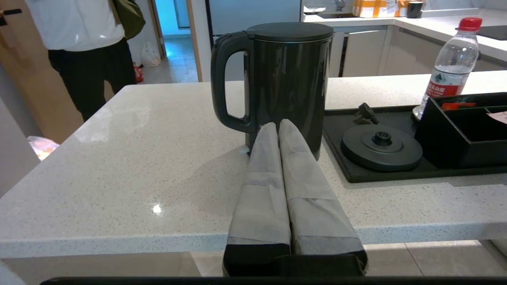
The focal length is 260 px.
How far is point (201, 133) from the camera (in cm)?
58.4
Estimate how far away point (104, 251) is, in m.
0.376
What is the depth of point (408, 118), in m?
0.609
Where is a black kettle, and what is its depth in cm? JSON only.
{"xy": [285, 83], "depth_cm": 37.0}
